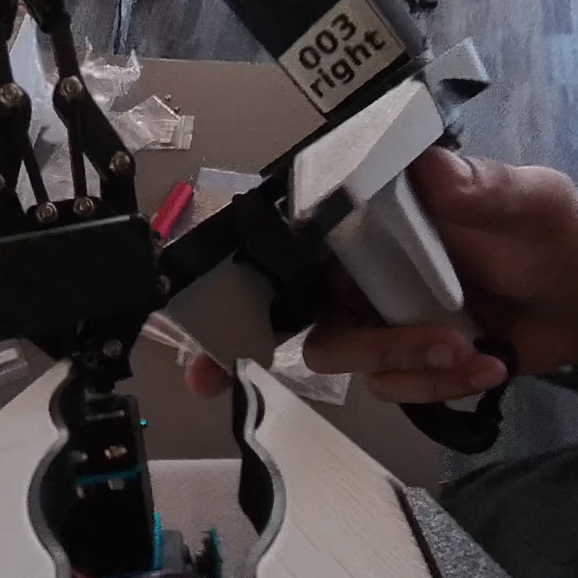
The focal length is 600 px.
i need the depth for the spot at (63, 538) 12.4 cm.
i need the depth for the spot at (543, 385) 166.4 cm.
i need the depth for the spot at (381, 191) 16.2 cm.
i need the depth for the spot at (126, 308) 13.0 cm.
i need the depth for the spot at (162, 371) 43.7 cm.
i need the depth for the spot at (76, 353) 12.6 cm.
